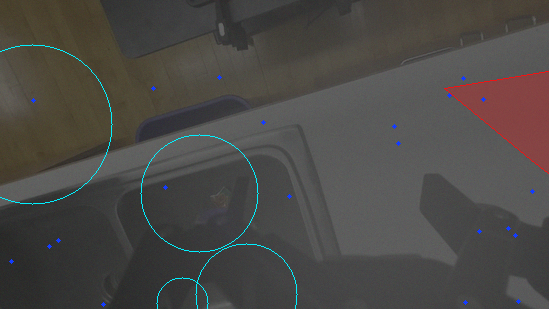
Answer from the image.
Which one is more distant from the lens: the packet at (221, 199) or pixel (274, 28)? pixel (274, 28)
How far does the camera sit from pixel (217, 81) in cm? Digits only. 139.6
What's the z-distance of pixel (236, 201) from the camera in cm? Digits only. 13.3
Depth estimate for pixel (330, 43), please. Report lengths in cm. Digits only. 130.6
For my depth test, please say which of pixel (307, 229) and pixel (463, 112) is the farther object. pixel (307, 229)
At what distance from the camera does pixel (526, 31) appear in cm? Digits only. 47.1
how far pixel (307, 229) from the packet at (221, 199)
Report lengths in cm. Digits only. 22.7
